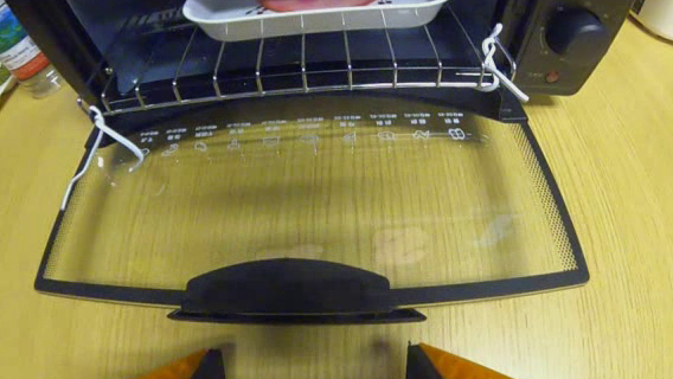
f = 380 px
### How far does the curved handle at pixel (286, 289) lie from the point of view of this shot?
168 mm

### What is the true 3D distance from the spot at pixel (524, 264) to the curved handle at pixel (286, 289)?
116 mm

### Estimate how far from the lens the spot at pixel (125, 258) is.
183 mm

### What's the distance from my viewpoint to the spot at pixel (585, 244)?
171 mm

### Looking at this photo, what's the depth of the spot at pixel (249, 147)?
221 mm

